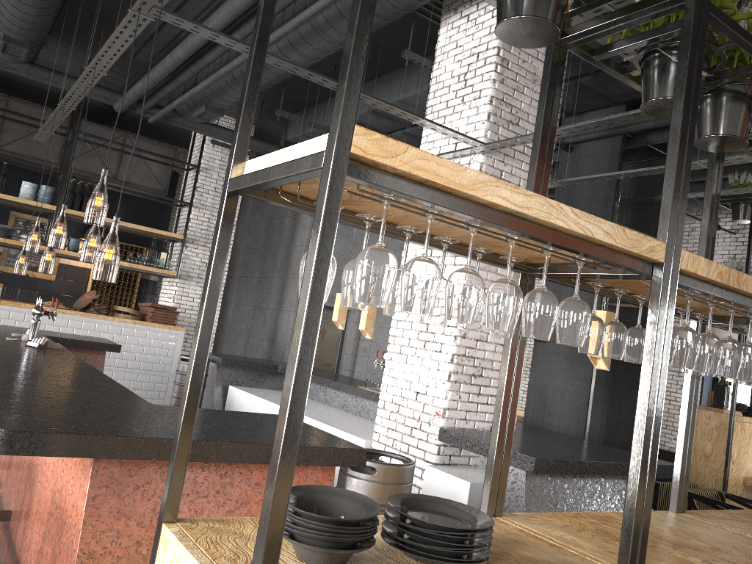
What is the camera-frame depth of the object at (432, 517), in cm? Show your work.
Edges: (384, 508), (494, 523)
Actual span parallel to the image plane: about 30.8 cm
Apparent span = sqrt((494 - 384)^2 + (523 - 508)^2) = 111 px
Focal length: about 650 px
Depth = focal length * actual span / apparent span = 650 * 30.8 / 111 = 180.4 cm
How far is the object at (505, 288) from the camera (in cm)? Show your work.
Edges: (516, 238), (497, 334)
Actual span parallel to the image plane: about 26.9 cm
Apparent span = sqrt((516 - 497)^2 + (334 - 238)^2) = 98 px
Depth = focal length * actual span / apparent span = 650 * 26.9 / 98 = 178.4 cm
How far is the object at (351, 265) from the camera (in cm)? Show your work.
Edges: (364, 213), (348, 308)
Actual span parallel to the image plane: about 27.8 cm
Apparent span = sqrt((364 - 348)^2 + (308 - 213)^2) = 96 px
Depth = focal length * actual span / apparent span = 650 * 27.8 / 96 = 188.2 cm
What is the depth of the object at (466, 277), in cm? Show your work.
Edges: (469, 225), (465, 328)
Actual span parallel to the image plane: about 27.2 cm
Apparent span = sqrt((469 - 465)^2 + (328 - 225)^2) = 103 px
Depth = focal length * actual span / apparent span = 650 * 27.2 / 103 = 171.7 cm
